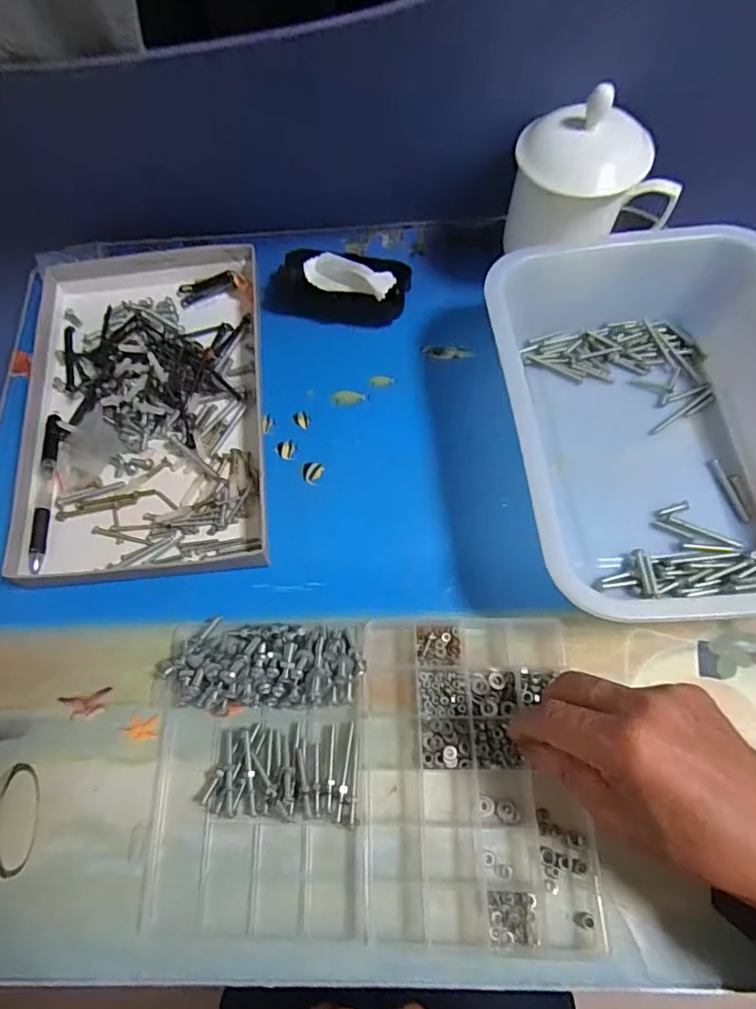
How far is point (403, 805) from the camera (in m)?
0.32
